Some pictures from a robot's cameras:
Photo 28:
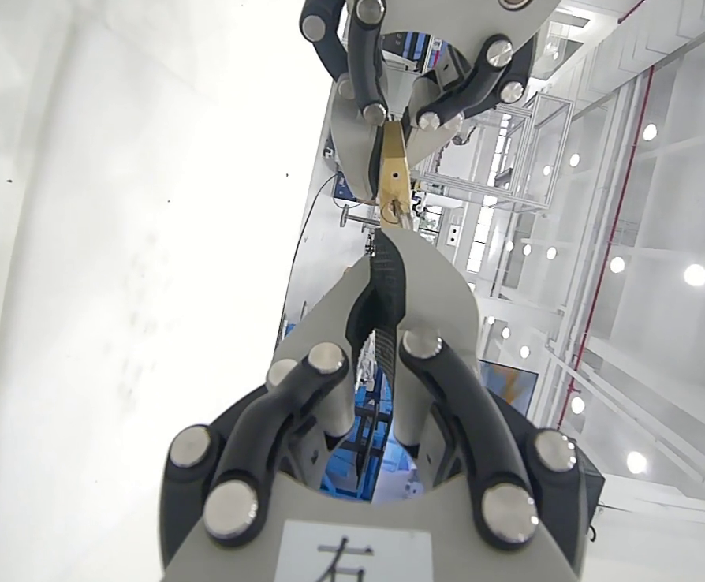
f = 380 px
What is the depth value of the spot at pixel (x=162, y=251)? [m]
~0.240 m.
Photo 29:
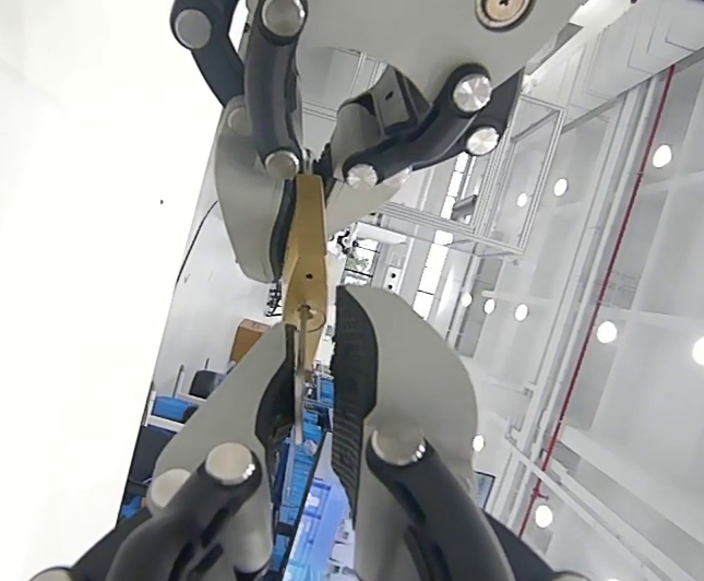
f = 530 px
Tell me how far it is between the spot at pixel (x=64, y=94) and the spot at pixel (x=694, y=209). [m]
~7.229 m.
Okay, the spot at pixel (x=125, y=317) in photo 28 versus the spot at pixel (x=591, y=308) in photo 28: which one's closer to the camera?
The spot at pixel (x=125, y=317) in photo 28.
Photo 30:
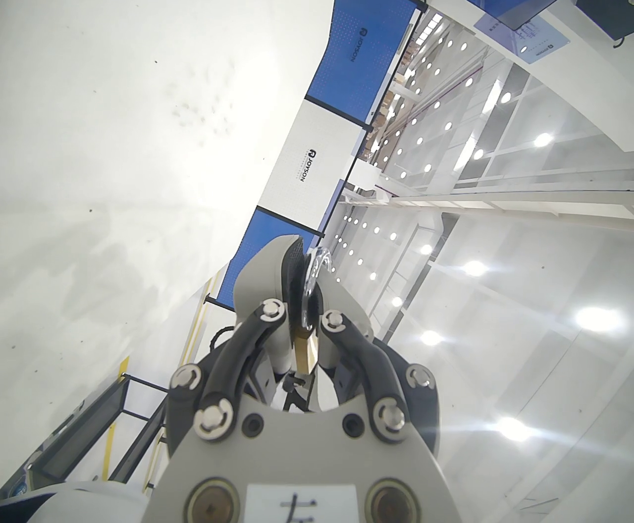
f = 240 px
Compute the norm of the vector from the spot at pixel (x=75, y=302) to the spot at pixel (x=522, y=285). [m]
~8.202 m.
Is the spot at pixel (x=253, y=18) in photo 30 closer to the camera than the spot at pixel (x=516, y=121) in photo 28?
Yep.
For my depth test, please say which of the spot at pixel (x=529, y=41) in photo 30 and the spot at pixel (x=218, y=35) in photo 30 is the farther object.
The spot at pixel (x=529, y=41) in photo 30.
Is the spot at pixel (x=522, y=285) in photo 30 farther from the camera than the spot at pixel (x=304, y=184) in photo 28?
Yep.
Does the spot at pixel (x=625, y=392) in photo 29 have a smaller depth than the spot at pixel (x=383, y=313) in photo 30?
Yep.
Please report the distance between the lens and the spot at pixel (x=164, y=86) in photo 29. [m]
~0.348 m.
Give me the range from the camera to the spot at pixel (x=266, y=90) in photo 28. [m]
~0.312 m.
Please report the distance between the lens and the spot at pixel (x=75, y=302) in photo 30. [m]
~0.150 m.
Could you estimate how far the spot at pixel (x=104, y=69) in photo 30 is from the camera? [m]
~0.095 m.
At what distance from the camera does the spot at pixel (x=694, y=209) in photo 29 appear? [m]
~6.205 m.
